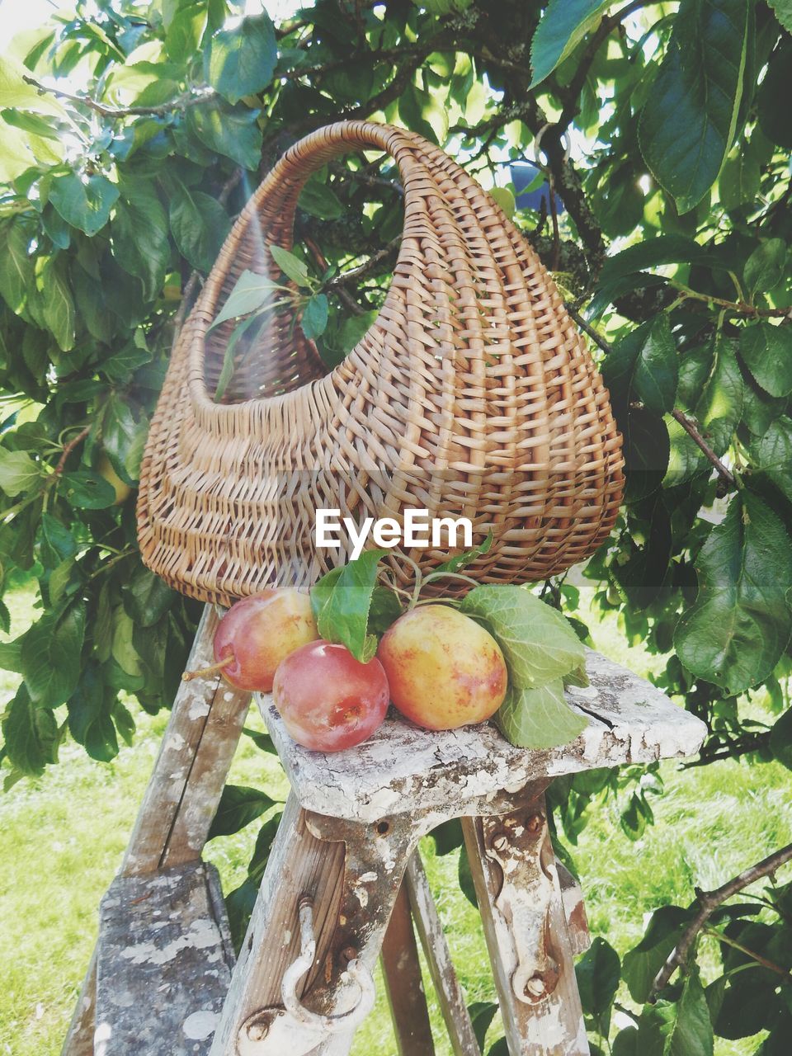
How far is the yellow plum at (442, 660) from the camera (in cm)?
45.0
